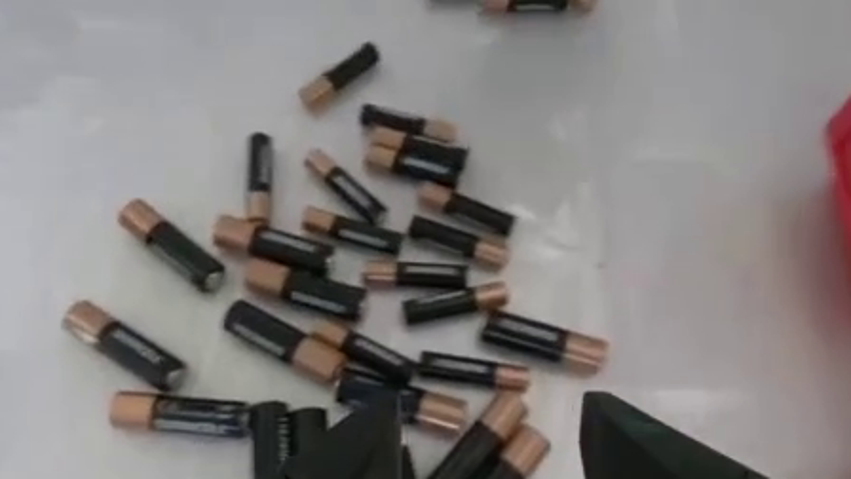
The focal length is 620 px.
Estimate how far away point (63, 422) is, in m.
0.229
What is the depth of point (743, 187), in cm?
28.5
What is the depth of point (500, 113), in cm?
29.3
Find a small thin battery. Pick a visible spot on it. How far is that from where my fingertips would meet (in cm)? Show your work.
Where the fingertips would meet: pixel (493, 428), depth ≈ 10.9 cm
Small thin battery: pixel (88, 324), depth ≈ 23.1 cm
Forward = object depth − fingertip depth = 23.1 − 10.9 = 12.2 cm
Right of the fingertips ≈ -14.1 cm
Down from the fingertips ≈ -1.8 cm
Total distance = √(forward² + right² + down²) = √(12.2² + (-14.1)² + (-1.8)²) = 18.7 cm
